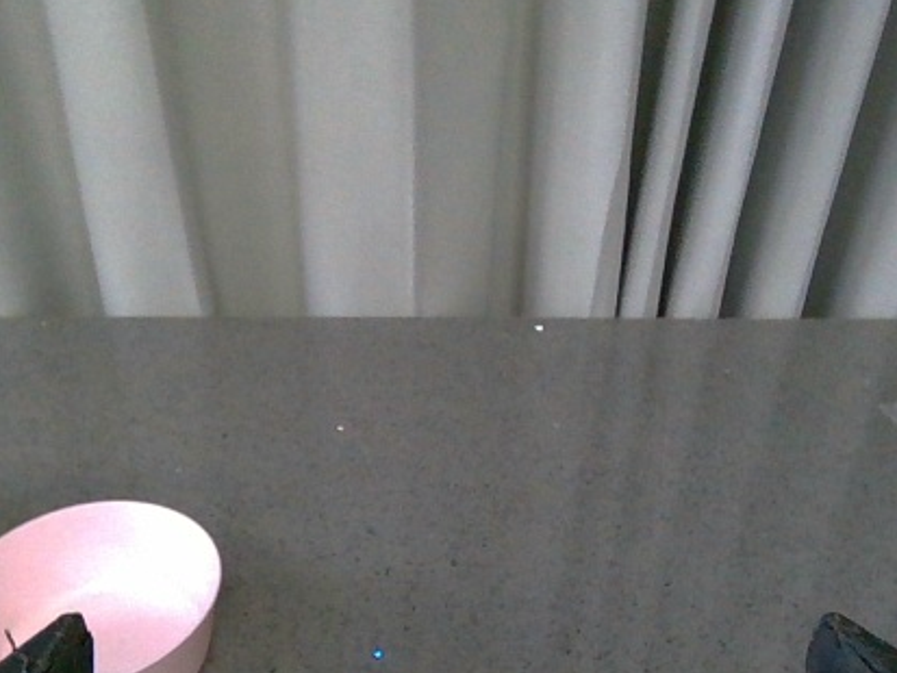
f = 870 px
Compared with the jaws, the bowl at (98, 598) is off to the left.
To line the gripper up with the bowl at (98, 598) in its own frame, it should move 14.9 centimetres to the left and 21.3 centimetres down.
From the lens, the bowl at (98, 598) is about 43.2 centimetres away.
